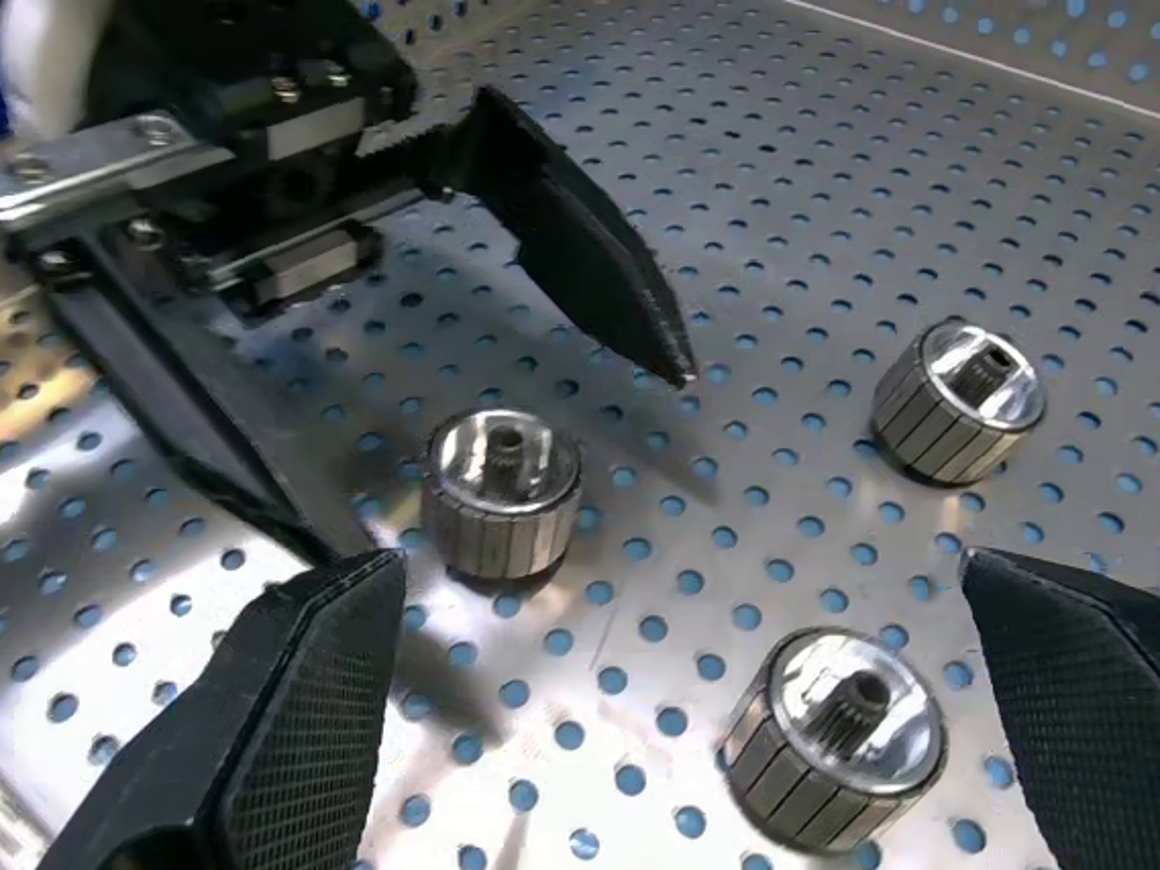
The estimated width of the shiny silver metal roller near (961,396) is 3.9 cm.
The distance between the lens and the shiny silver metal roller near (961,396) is 19.3 cm.
